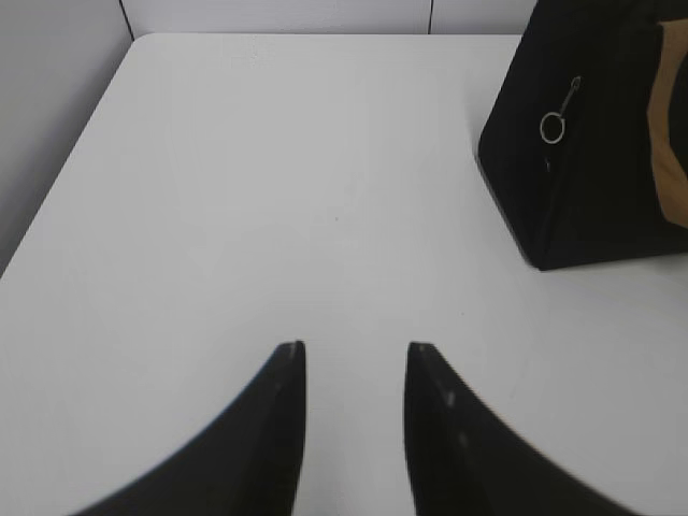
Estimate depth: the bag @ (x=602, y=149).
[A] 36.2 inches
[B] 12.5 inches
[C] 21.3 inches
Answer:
B
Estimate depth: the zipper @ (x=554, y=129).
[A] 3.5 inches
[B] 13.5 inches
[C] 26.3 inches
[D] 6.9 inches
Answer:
B
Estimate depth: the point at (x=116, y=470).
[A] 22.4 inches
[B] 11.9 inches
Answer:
B
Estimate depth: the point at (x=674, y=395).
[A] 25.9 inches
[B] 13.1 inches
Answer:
B
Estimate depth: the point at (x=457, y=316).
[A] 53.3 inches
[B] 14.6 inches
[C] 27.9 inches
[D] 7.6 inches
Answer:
B
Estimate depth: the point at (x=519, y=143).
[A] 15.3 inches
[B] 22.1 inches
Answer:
A
